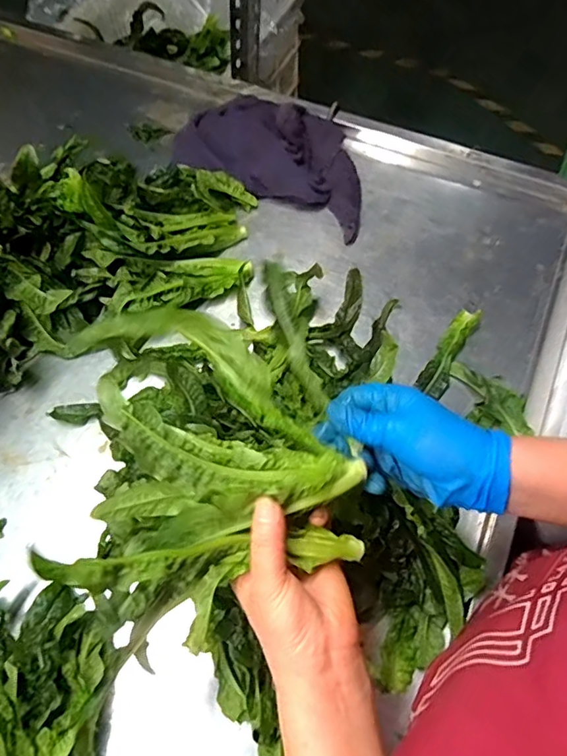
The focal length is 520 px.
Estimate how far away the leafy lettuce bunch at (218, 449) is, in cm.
32.6
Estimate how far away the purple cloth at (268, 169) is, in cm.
63.3
